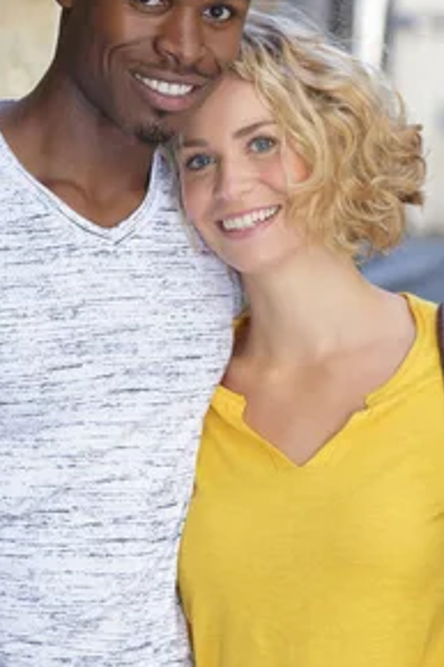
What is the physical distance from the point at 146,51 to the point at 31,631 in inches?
22.6

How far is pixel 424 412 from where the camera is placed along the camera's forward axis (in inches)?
89.2

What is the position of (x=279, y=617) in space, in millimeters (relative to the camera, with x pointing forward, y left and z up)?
(2199, -59, -292)

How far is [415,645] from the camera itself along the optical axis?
2.22 metres

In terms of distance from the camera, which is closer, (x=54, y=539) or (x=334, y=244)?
(x=54, y=539)

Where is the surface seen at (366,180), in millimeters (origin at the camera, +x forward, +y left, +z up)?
(2354, -157, 166)

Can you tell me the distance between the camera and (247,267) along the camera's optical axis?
2.28 meters

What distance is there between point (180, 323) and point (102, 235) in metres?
0.13

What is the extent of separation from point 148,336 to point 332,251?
13.8 inches

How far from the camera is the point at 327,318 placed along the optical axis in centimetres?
238

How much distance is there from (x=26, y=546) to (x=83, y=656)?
0.39ft

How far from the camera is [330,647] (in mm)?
2185

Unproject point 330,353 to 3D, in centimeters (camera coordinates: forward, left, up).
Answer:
(237, -12, -2)

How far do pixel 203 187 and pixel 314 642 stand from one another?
486 mm

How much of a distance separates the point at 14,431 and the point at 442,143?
42591 mm

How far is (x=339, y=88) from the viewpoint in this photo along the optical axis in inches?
91.9

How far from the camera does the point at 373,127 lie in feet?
7.76

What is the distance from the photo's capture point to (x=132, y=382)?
81.4 inches

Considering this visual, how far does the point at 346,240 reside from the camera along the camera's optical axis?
2.37 meters
